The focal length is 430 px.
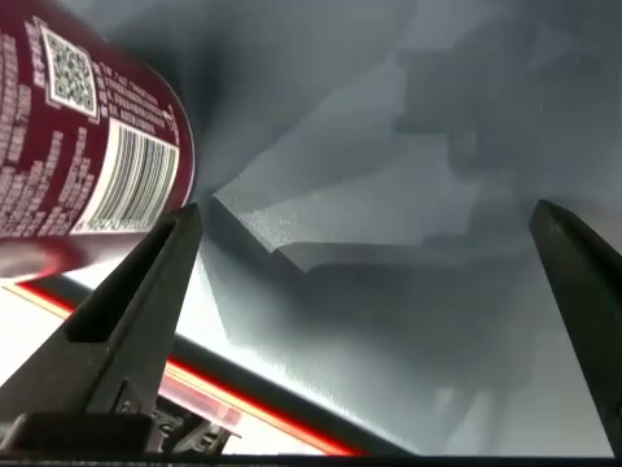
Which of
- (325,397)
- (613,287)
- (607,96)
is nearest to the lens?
(613,287)

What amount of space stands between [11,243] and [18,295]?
94 millimetres

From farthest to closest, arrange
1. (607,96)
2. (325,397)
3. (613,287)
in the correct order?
(325,397) → (607,96) → (613,287)

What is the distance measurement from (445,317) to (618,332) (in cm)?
6.2

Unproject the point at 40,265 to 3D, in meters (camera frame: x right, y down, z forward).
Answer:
(-0.062, 0.007, 0.102)

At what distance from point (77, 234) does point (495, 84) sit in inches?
4.95

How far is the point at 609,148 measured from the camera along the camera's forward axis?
12.9 centimetres

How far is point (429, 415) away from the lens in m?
0.148

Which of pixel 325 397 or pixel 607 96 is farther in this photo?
pixel 325 397

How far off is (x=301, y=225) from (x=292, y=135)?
1.17 inches

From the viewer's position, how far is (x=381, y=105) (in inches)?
5.32

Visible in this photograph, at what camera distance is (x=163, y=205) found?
131 millimetres

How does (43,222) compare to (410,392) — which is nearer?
(43,222)

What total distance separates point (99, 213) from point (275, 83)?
0.067 meters

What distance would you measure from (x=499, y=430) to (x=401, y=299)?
5.7 cm

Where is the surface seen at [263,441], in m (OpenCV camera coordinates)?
(-0.017, 0.074, 0.153)

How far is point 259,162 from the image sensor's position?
14.4cm

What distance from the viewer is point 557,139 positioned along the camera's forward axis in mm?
130

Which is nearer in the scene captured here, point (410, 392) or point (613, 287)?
point (613, 287)

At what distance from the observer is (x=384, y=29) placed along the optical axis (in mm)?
134

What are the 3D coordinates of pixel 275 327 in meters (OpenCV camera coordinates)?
(-0.012, 0.033, 0.151)

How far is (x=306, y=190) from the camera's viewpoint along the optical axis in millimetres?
143

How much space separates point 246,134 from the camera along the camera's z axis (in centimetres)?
14.3
